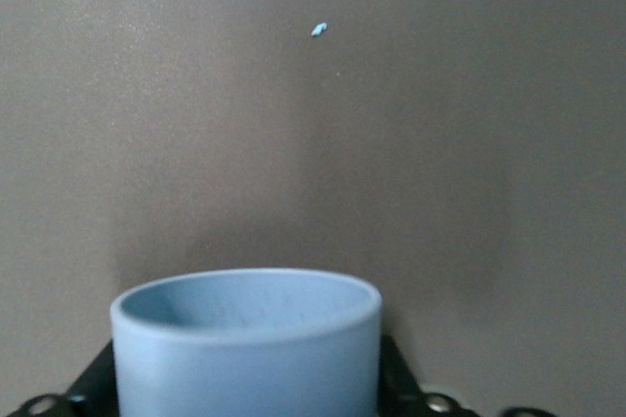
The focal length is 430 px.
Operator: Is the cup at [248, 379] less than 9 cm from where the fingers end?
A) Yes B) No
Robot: A)
